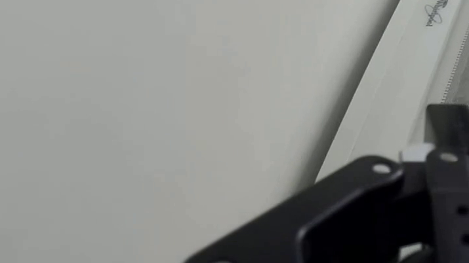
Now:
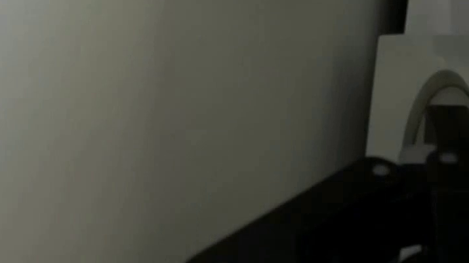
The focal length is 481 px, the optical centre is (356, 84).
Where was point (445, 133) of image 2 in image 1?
on the gripper
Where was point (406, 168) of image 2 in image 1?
on the gripper
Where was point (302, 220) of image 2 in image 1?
on the gripper
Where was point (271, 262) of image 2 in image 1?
on the gripper
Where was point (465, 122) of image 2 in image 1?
on the gripper
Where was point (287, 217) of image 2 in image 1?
on the gripper
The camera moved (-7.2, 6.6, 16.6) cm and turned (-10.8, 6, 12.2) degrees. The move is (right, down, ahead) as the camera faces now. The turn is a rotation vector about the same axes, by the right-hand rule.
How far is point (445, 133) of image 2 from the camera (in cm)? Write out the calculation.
Same point in image 1: it moves with the camera, so can't triangulate
Depth by eye ≈ 14.3 cm
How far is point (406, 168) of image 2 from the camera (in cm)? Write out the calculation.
Same point in image 1: it moves with the camera, so can't triangulate
Depth by eye ≈ 12.9 cm
